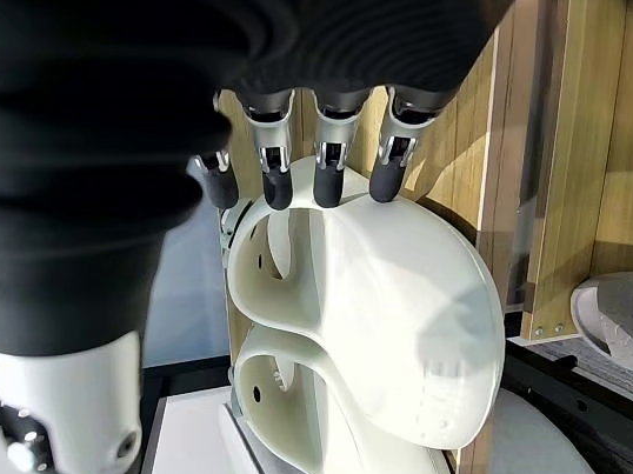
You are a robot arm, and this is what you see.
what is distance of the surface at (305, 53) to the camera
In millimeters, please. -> 67 mm
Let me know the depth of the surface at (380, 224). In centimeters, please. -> 15.8 cm
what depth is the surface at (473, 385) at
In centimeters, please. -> 13.8 cm
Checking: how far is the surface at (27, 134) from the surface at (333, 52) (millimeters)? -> 49 mm
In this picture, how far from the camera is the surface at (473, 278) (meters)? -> 0.141 m
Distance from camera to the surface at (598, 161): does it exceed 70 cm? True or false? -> False
